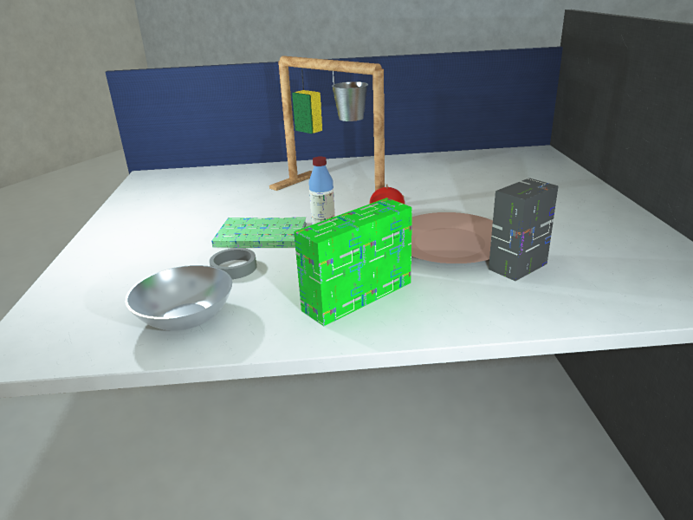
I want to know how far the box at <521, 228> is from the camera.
0.98 metres.
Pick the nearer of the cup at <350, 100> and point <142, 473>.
The cup at <350, 100>.
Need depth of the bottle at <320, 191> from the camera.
1.20 metres.
